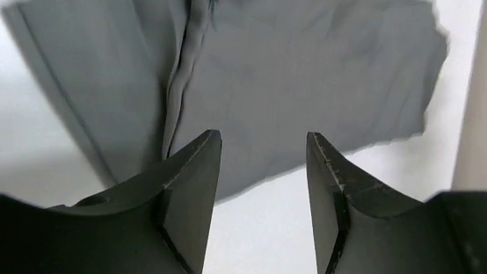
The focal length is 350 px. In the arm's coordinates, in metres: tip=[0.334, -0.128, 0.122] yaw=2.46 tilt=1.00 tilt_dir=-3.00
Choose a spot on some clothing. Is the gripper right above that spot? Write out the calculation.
Clothing: at (266, 43)
Spot straight below the gripper: (145, 101)
Error right in the image ≈ 0.100 m
Error up in the image ≈ 0.034 m
Image right, in the arm's axes = (cos(yaw), sin(yaw)) = (cos(2.46), sin(2.46)) = (-0.777, 0.630)
Image up, in the arm's axes = (-sin(yaw), cos(yaw)) = (-0.630, -0.777)
Move = error right * image right + error up * image up = 0.100 * (-0.777, 0.630) + 0.034 * (-0.630, -0.777) = (-0.099, 0.037) m
New position = tip + move = (0.334, -0.128) + (-0.099, 0.037) = (0.235, -0.091) m
Length of the move = sqrt((-0.099)^2 + 0.037^2) = 0.106 m
Lined up (within 0.02 m)? 0.106 >= 0.02, so no
